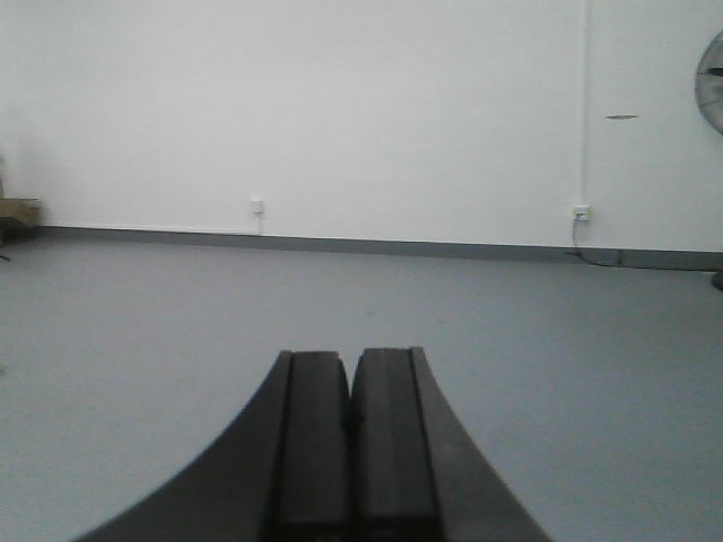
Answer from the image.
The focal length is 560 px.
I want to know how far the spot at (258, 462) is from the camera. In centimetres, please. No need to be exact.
~10 centimetres
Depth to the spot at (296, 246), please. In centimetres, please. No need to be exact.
~387 centimetres
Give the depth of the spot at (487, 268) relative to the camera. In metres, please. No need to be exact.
~3.16 metres
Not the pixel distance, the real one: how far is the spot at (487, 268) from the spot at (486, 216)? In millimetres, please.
~330 millimetres
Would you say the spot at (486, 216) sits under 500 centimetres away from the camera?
yes
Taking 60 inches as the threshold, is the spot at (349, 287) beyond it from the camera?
yes
